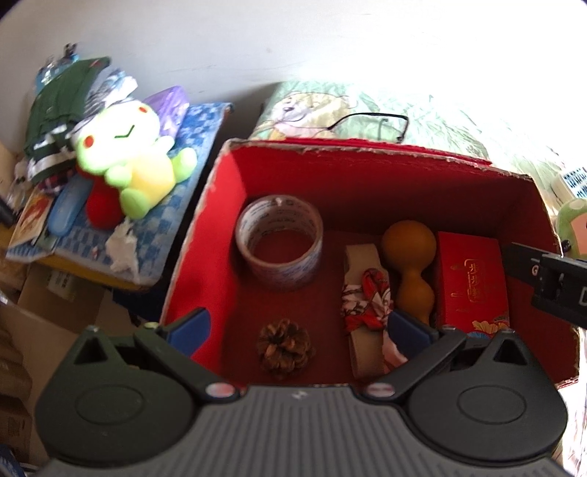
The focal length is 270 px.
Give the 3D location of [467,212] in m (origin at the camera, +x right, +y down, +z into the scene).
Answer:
(0.168, -0.032, 0.241)

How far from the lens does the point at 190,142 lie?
0.423m

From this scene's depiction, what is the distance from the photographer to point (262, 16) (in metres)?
0.387

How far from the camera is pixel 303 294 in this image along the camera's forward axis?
27.1 centimetres

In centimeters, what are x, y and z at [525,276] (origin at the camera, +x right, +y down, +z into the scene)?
(11.5, 1.7, 10.5)

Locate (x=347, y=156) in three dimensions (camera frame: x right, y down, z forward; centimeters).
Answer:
(3.6, -7.1, 21.1)

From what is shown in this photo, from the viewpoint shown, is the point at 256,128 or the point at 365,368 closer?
the point at 365,368

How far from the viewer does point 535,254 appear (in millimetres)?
100

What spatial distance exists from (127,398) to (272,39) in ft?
1.941

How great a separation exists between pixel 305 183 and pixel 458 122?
0.382m

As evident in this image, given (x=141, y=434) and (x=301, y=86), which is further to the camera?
(x=301, y=86)

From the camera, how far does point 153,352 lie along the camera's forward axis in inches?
2.79

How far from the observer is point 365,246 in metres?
0.262

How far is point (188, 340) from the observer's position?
0.105 meters

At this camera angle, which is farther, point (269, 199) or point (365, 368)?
point (269, 199)

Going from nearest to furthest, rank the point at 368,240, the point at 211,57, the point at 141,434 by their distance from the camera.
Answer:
the point at 141,434 < the point at 368,240 < the point at 211,57

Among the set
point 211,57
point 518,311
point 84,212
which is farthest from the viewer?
point 211,57

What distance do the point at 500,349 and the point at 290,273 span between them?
18.7 centimetres

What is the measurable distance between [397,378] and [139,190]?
14.32 inches

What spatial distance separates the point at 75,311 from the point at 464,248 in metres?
1.364

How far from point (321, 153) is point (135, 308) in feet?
2.837

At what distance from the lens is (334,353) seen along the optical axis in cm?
23.9

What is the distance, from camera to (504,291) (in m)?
0.216
